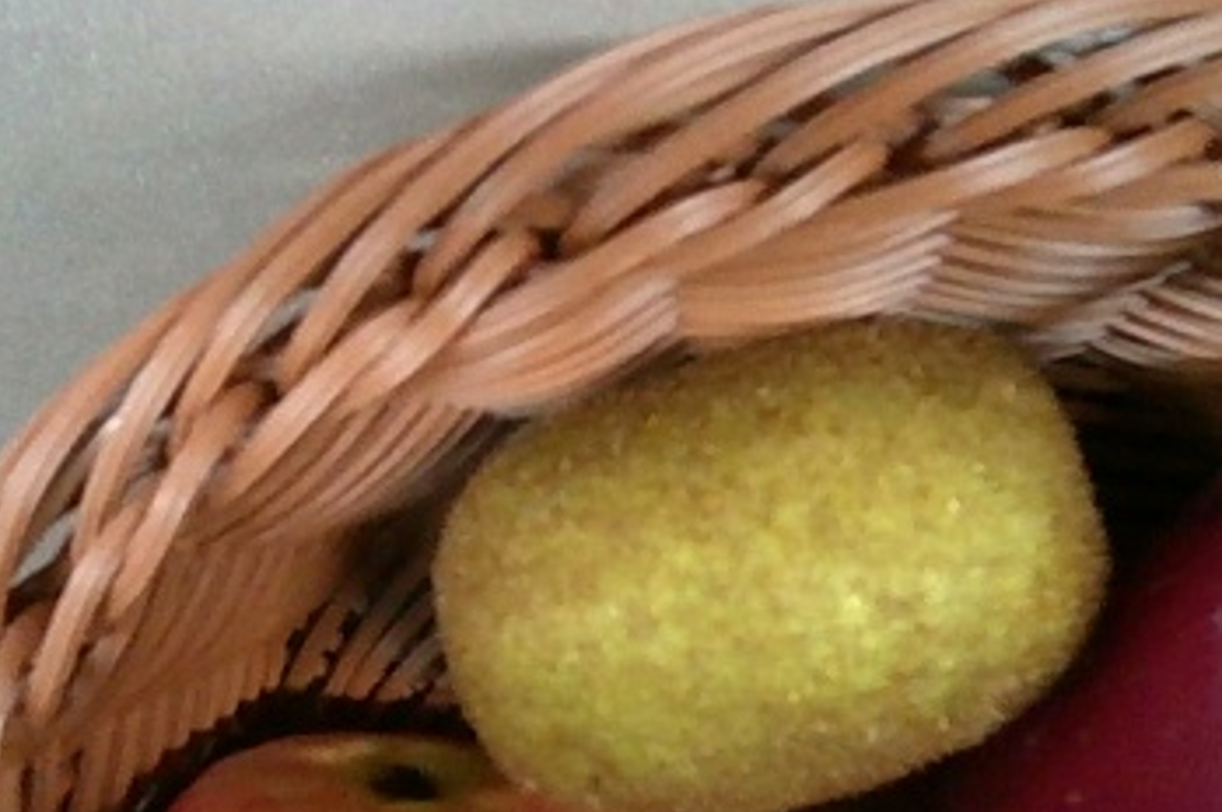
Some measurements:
For the yellow-green fuzzy fruit at column 772, row 572 to reach the location of the brown wicker basket at column 463, row 299, what distances along the camera's left/right, up/down and forward/back are needed? [inches] Count right and up and forward as positive.
[-1.0, +0.8, -0.3]
Does the yellow-green fuzzy fruit at column 772, row 572 stay within the width that fits between gripper fingers opened to 1 inch?
nope
